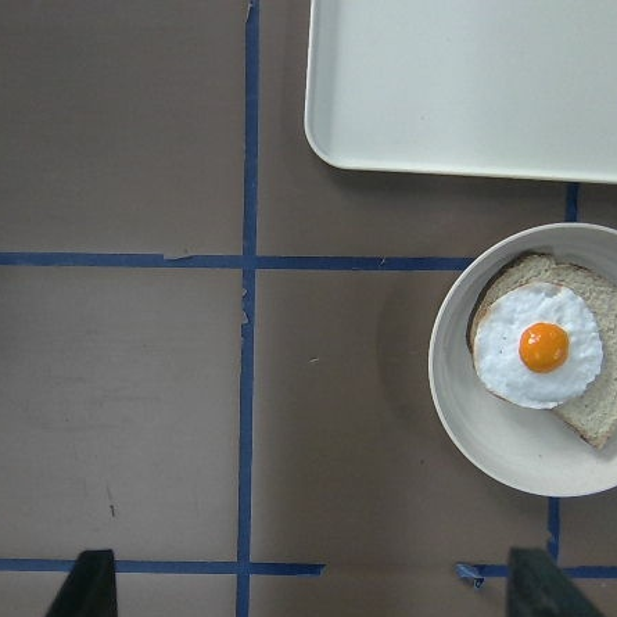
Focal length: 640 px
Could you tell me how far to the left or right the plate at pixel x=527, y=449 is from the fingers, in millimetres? Should be 191 millimetres right.
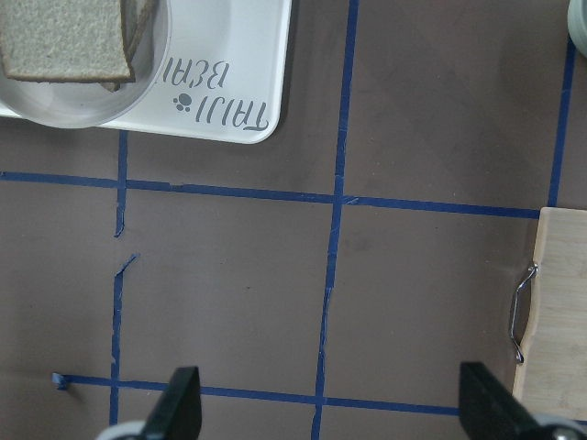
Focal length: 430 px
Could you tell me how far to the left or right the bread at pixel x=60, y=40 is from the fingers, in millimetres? Should be 213 millimetres left.
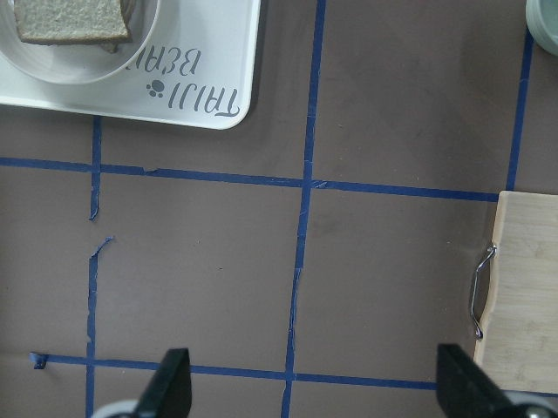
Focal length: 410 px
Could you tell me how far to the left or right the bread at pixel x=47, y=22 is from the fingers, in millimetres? Should be 250 millimetres left.
